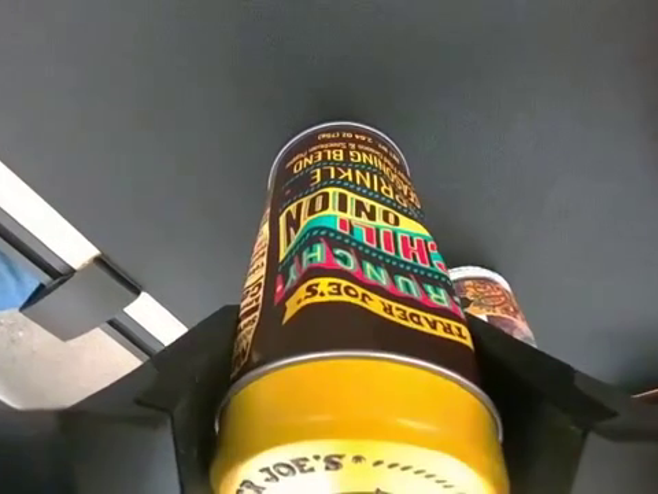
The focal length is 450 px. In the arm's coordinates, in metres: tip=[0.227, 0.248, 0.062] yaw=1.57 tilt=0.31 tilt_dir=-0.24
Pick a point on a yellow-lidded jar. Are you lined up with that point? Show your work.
Yellow-lidded jar: at (355, 349)
Where the gripper would land: (352, 191)
Gap right in the picture ≈ -0.001 m
Gap up in the picture ≈ 0.029 m, after correcting for the viewing angle (in raw pixels, the point is below the landing spot)
Picture right, in the arm's axes = (cos(yaw), sin(yaw)) = (cos(1.57), sin(1.57)) = (0.001, 1.000)
Picture up, in the arm's axes = (-sin(yaw), cos(yaw)) = (-1.000, 0.001)
Move = gap right · picture right + gap up · picture up = -0.001 · (0.001, 1.000) + 0.029 · (-1.000, 0.001) = (-0.029, -0.001) m
Goal = tip + move = (0.227, 0.248) + (-0.029, -0.001) = (0.198, 0.247) m
Distance to move = √((-0.029)² + (-0.001)²) = 0.029 m
Lined up (within 0.02 m)? 0.029 ≥ 0.02, so no
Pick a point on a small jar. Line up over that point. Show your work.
Small jar: at (488, 305)
Where the gripper would land: (352, 191)
Gap right in the picture ≈ 0.050 m
Gap up in the picture ≈ -0.030 m
Picture right, in the arm's axes = (cos(yaw), sin(yaw)) = (cos(1.57), sin(1.57)) = (0.001, 1.000)
Picture up, in the arm's axes = (-sin(yaw), cos(yaw)) = (-1.000, 0.001)
Move = gap right · picture right + gap up · picture up = 0.050 · (0.001, 1.000) + (-0.030) · (-1.000, 0.001) = (0.030, 0.050) m
Goal = tip + move = (0.227, 0.248) + (0.030, 0.050) = (0.257, 0.298) m
Distance to move = √(0.030² + 0.050²) = 0.058 m
Lined up before moving (within 0.02 m)? 0.058 ≥ 0.02, so no
